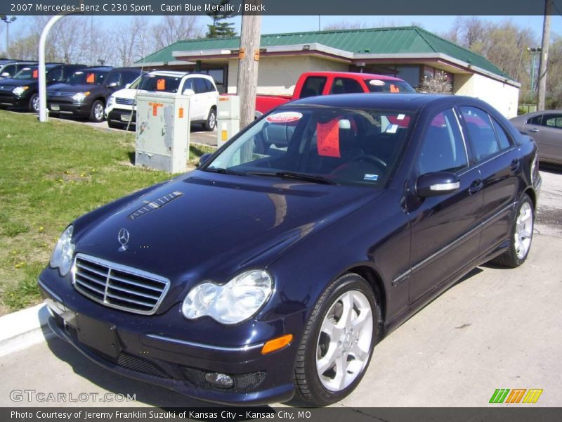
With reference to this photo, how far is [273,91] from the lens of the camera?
2472 centimetres

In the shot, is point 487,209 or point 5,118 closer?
point 487,209

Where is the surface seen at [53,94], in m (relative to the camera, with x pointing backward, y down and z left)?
(-16.69, -3.34, 6.54)

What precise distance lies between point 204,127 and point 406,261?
1386 cm

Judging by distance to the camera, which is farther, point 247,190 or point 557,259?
point 557,259

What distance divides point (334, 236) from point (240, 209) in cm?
65

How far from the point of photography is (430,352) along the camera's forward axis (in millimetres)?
3910

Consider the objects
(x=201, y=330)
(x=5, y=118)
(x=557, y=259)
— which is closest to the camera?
(x=201, y=330)

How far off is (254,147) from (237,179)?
0.59 metres

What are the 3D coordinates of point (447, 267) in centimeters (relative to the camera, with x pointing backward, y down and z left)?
(-421, 41, -121)

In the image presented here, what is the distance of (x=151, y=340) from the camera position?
2814mm

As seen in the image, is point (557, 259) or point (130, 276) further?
point (557, 259)

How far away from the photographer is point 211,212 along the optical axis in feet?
11.5

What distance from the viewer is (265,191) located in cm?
381

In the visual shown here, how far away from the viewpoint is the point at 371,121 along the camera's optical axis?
425cm

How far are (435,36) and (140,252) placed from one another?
88.1ft

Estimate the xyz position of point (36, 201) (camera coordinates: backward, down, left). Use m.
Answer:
(-6.55, -0.11, 2.76)

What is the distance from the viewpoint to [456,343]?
13.2 ft

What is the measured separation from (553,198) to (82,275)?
8.54 m

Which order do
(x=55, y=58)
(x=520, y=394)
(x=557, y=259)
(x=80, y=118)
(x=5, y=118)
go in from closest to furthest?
(x=520, y=394)
(x=557, y=259)
(x=5, y=118)
(x=80, y=118)
(x=55, y=58)

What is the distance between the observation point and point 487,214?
4.70 meters

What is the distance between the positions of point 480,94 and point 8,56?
49.5 metres

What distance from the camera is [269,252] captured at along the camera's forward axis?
118 inches
